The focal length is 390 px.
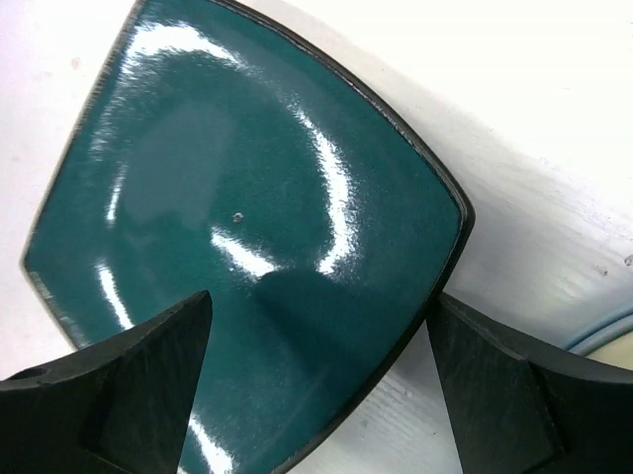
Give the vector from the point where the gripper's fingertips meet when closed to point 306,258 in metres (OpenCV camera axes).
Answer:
(-0.004, -0.016, 0.000)

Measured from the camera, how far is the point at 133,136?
6.92 inches

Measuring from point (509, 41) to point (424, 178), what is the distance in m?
0.063

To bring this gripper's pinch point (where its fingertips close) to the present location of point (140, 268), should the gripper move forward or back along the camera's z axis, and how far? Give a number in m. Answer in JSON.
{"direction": "forward", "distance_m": 0.030}

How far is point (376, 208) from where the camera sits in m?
0.139

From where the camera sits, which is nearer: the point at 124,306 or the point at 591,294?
the point at 591,294

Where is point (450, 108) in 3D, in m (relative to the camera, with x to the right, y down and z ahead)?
(0.050, -0.051, 0.151)

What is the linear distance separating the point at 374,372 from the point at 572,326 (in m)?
0.073

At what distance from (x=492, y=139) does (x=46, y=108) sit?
25.3cm

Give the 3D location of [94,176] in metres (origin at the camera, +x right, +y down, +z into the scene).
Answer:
(-0.107, -0.030, 0.182)

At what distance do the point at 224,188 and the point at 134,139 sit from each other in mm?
53

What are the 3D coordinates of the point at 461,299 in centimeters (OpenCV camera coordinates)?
(5.5, 2.4, 15.2)

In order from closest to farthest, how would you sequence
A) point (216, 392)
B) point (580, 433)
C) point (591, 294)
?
1. point (580, 433)
2. point (591, 294)
3. point (216, 392)

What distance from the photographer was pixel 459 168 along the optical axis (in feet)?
0.494

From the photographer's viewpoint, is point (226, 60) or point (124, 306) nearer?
point (226, 60)

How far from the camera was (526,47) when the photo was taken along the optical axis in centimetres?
14.0

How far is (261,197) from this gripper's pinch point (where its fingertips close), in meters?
0.046

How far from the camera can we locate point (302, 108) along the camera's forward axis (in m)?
0.145

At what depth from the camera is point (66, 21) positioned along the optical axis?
0.226 metres

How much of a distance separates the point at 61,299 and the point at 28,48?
0.164 metres

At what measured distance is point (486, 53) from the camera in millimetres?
145

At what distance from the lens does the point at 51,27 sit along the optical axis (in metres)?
0.231

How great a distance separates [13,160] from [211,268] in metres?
0.185

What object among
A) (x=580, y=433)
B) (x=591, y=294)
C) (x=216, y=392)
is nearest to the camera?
(x=580, y=433)

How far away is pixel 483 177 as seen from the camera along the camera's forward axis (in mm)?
147

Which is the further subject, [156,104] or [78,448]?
[156,104]

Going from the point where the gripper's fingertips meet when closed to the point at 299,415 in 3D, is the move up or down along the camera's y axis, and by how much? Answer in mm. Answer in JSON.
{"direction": "down", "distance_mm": 46}
